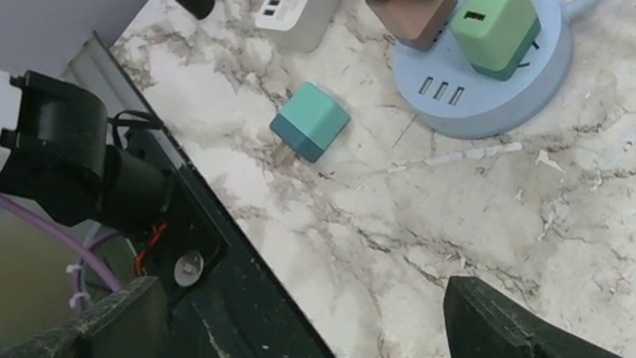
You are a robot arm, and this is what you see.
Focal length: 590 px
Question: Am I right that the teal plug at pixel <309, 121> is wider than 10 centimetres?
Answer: Nope

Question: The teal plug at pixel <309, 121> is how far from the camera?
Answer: About 41.4 centimetres

